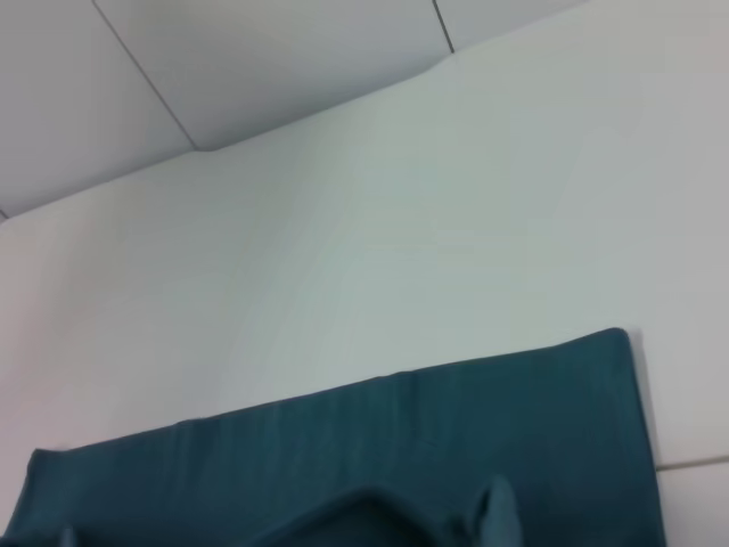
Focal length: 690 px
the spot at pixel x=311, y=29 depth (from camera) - 86.6 centimetres
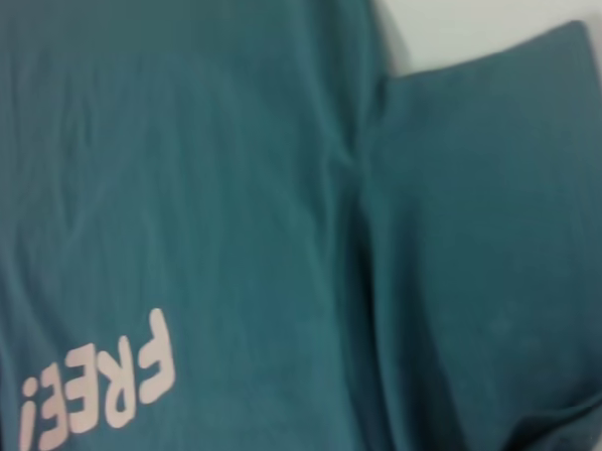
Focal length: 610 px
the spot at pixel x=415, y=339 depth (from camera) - 23.1 centimetres
